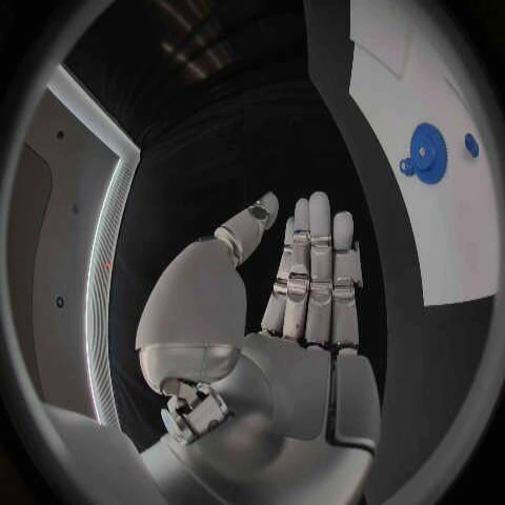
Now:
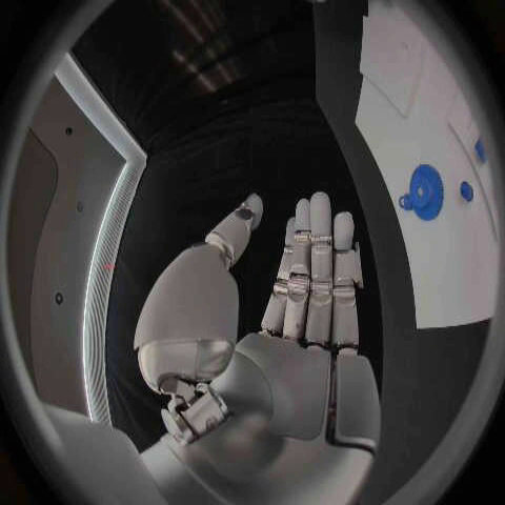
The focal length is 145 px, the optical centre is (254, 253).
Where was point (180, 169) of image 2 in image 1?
[173, 161]
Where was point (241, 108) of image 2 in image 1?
[233, 93]
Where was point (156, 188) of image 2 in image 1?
[150, 182]
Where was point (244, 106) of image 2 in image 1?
[236, 91]
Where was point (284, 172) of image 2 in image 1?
[279, 153]
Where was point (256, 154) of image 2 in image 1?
[249, 137]
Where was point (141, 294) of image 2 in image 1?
[141, 289]
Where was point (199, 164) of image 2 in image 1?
[192, 153]
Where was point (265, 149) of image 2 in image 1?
[259, 132]
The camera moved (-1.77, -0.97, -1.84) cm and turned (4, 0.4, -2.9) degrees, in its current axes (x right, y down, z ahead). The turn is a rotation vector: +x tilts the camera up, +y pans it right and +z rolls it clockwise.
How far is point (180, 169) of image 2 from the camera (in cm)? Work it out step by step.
In image 1: (173, 161)
Lens distortion: too large to triangulate
Depth by eye: about 103.9 cm
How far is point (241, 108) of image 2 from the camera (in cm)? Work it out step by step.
In image 1: (233, 93)
Lens distortion: too large to triangulate
Depth by eye: about 100.2 cm
